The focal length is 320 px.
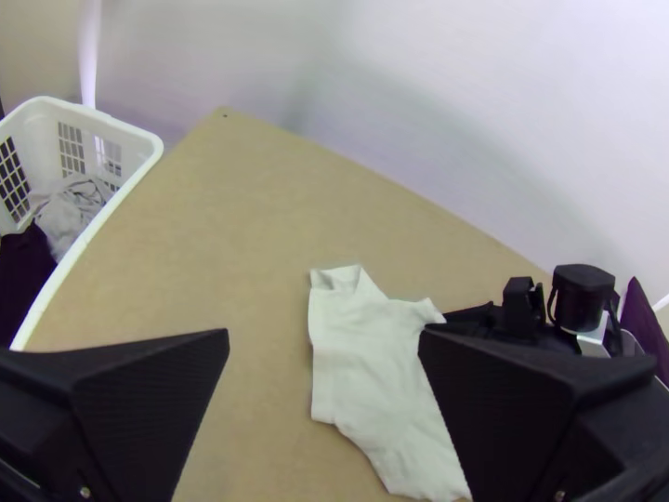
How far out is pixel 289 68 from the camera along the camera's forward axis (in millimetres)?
525

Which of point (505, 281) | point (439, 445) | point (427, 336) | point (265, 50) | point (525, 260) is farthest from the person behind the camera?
point (525, 260)

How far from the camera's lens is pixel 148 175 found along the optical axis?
38.9cm

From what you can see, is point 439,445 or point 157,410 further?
point 439,445

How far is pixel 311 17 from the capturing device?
442mm

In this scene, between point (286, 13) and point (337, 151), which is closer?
point (286, 13)

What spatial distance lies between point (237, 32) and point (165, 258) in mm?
436

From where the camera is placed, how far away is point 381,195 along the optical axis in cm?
54.6

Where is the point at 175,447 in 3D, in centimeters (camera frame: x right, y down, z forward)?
(-4.1, 5.1, 6.5)

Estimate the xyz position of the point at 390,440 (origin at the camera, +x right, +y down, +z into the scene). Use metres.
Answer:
(0.065, 0.211, 0.311)

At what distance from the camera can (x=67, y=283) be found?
0.267m

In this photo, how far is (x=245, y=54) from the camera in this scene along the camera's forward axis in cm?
50.8

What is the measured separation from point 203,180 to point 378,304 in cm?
29.5

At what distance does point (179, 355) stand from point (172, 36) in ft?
2.207

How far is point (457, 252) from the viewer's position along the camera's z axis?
1.769 ft

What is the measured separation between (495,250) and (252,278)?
1.589 ft

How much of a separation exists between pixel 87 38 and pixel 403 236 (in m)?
0.833

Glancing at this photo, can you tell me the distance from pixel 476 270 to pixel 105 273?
0.562 metres

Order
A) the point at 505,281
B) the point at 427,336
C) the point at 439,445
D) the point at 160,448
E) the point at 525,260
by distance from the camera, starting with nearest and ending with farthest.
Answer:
the point at 160,448 → the point at 427,336 → the point at 439,445 → the point at 505,281 → the point at 525,260

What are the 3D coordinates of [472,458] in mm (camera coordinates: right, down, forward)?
(38, 56, 67)

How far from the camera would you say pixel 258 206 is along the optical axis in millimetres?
430

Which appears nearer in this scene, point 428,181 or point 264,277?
point 264,277

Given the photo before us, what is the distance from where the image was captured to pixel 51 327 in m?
0.233
